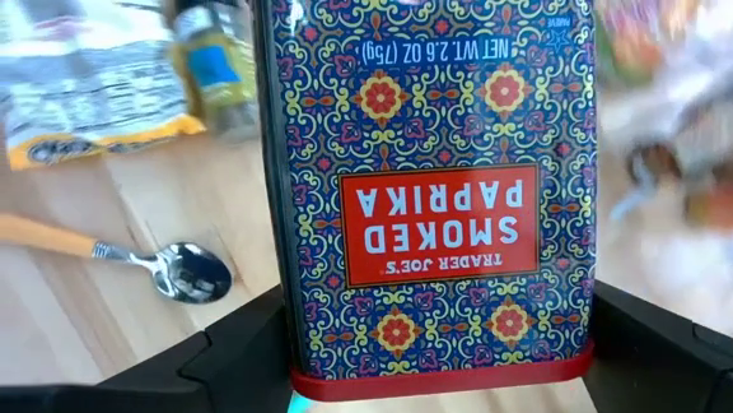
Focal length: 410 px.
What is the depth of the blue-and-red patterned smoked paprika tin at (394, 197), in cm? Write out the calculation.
True size ≈ 6.2 cm
Endpoints: (271, 200), (595, 194)
Size in the image = sqrt((595 - 271)^2 + (200 - 194)^2) = 324 px
Distance from the camera = focal length * true size / size in the image = 410 * 6.2 / 324 = 7.8 cm
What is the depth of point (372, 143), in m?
0.075
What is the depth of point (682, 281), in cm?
36.8
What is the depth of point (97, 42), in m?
0.253
